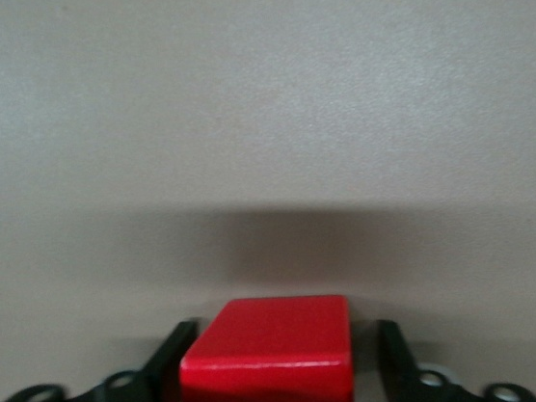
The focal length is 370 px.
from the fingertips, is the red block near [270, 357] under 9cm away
Yes

